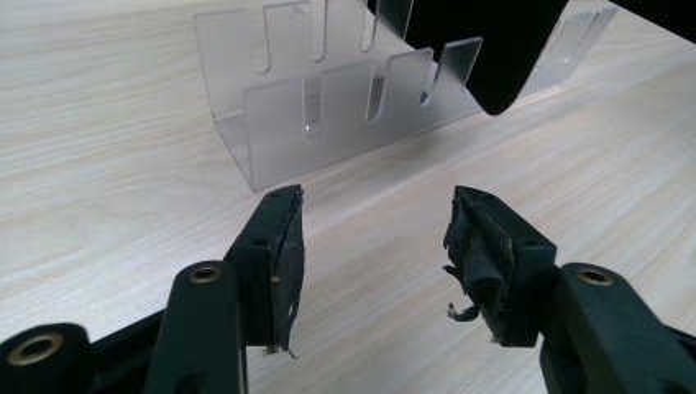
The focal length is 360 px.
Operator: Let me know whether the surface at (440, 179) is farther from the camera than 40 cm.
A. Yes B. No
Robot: B.
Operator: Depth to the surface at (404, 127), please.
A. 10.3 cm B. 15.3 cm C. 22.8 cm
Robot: C.
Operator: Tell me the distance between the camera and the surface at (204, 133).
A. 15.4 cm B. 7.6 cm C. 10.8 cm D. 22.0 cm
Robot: D.
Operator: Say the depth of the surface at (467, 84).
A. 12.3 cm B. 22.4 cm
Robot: B.
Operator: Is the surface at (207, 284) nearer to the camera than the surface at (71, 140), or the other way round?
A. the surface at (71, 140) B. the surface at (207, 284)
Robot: B.
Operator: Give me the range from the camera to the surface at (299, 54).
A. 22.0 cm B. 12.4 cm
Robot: A.
